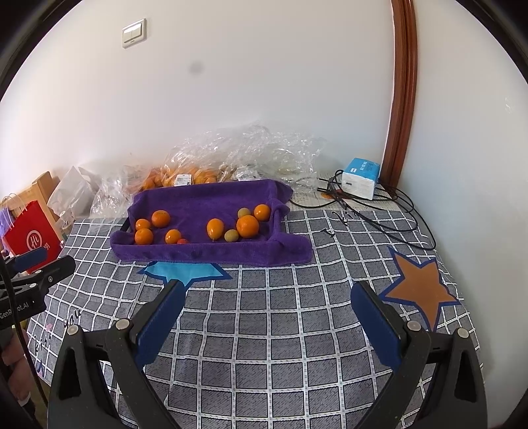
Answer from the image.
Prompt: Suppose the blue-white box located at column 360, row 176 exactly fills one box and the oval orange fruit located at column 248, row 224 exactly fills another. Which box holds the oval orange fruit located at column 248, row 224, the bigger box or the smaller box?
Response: the smaller box

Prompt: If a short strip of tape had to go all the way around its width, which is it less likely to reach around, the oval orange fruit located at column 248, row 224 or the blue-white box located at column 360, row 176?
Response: the blue-white box

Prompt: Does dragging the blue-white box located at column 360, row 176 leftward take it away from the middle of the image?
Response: no

